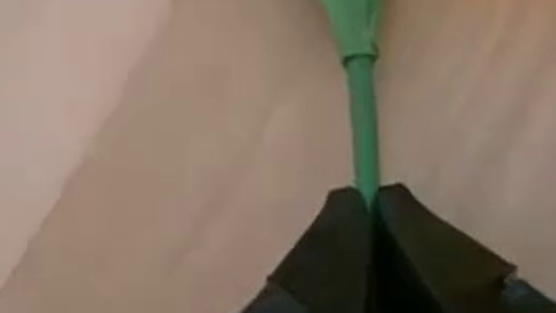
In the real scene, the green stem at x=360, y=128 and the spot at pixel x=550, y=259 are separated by 3 centimeters, point to point.
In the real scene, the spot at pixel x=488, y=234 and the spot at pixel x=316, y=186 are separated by 3 centimeters, point to point.
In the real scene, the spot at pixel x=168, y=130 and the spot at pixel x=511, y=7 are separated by 6 centimeters, point to point.
